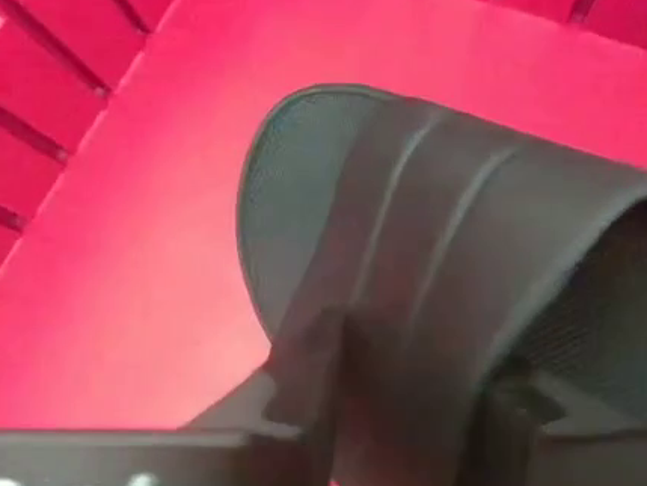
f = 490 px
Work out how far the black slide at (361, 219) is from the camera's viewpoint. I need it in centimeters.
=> It's about 10.3 cm away.
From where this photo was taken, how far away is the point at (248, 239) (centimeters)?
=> The camera is 15.1 cm from the point at (248, 239).
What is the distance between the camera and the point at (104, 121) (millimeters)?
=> 209 mm, roughly.
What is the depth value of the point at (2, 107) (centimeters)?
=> 17.3 cm.
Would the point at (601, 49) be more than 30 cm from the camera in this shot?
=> no
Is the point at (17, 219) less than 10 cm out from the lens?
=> no
